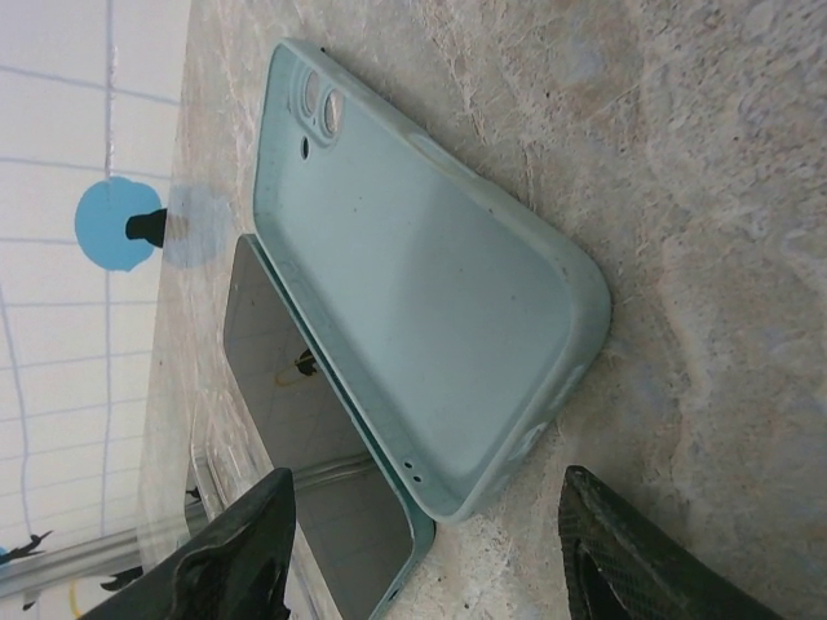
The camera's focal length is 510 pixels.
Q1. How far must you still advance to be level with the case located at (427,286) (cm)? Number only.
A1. 5.1

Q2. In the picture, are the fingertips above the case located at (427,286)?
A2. no

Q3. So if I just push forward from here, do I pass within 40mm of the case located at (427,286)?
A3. yes

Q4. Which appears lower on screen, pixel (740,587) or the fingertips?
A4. pixel (740,587)

